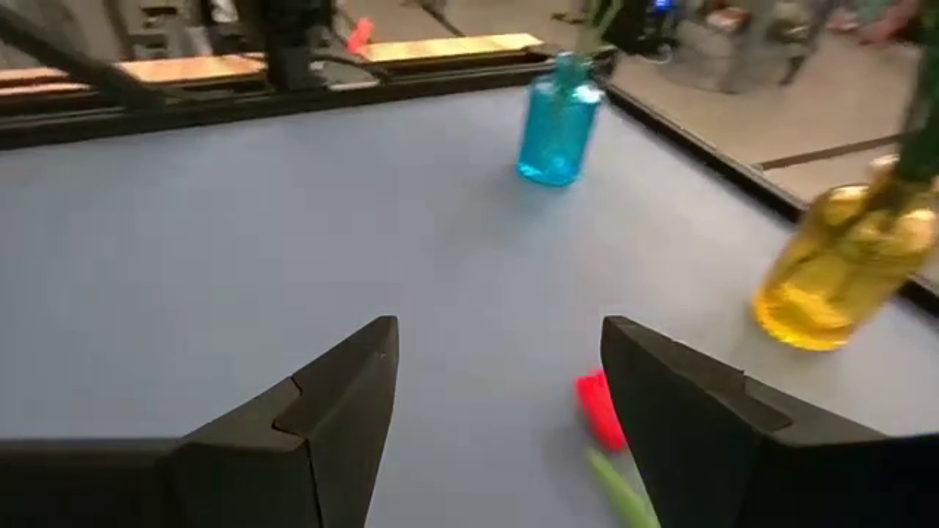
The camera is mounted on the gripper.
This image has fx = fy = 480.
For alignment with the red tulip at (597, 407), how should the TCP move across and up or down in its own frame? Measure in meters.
Right: 0.059 m, then down: 0.106 m
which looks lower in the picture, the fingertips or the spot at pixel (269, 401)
The spot at pixel (269, 401)
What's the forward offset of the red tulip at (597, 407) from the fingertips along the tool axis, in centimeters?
~11.3 cm
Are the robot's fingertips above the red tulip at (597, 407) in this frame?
Yes
